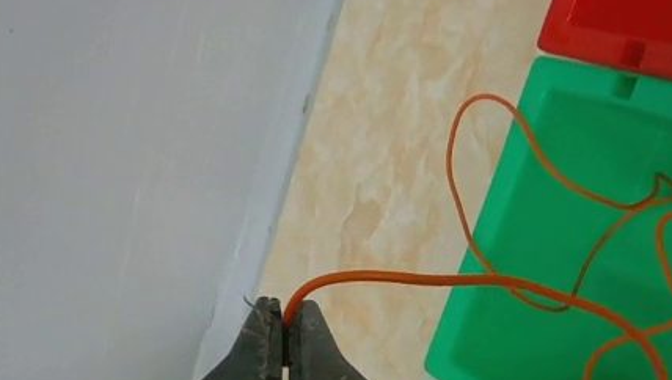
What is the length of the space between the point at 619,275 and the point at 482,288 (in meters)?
0.066

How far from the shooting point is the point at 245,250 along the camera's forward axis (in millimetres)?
501

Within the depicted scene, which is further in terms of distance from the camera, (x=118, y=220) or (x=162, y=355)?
(x=162, y=355)

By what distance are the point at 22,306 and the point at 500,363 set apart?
0.316m

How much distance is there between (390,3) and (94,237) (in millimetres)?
238

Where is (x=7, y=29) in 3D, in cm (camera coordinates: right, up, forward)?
(-18.0, 8.8, 36.2)

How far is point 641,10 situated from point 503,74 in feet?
0.337

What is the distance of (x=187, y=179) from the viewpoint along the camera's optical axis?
46.4cm

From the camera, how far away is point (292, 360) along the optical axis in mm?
104

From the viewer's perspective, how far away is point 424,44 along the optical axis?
1.261 feet

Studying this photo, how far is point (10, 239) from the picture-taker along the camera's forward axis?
0.403 m

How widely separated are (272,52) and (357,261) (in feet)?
0.521

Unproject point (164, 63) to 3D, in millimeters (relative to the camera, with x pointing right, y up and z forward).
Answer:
(-108, 79, 423)

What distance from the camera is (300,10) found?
0.467 metres

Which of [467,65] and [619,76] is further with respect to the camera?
[467,65]

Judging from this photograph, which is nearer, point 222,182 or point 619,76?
point 619,76

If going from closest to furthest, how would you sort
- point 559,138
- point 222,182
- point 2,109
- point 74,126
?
point 559,138 < point 2,109 < point 74,126 < point 222,182

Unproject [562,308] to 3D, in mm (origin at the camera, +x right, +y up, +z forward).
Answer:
(88, -46, 268)

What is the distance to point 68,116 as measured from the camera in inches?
15.70

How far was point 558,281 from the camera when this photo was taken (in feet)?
0.843

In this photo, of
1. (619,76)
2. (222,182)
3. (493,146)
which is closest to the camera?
(619,76)

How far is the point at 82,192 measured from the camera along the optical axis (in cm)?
42.1

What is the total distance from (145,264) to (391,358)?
0.632 feet
